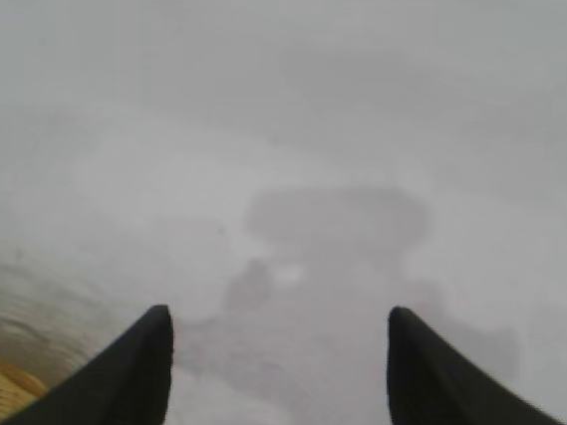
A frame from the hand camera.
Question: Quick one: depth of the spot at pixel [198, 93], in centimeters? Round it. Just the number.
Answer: 25

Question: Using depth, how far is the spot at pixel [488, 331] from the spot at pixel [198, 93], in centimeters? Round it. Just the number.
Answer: 17

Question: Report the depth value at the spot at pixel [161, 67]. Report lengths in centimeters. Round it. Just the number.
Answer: 25

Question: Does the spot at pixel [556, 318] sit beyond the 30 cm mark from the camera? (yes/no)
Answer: no

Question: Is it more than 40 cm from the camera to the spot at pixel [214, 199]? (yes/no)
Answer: no

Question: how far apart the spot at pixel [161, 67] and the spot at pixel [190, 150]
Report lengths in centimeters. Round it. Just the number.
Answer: 4

